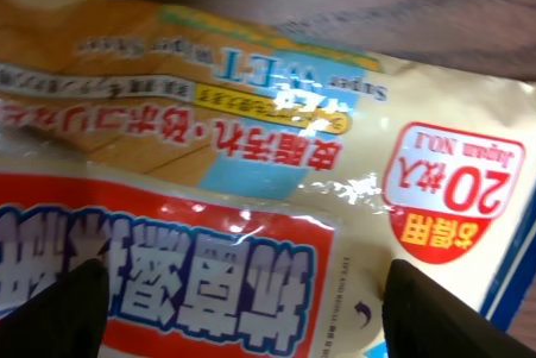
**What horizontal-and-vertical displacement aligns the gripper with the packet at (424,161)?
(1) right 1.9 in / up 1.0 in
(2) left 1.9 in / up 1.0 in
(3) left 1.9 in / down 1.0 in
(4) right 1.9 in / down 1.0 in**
1

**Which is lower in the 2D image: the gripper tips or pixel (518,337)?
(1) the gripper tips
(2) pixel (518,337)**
2

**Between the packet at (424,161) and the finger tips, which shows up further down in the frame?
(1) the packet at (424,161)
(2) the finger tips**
2

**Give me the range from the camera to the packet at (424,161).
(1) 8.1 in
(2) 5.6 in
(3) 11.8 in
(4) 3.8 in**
4

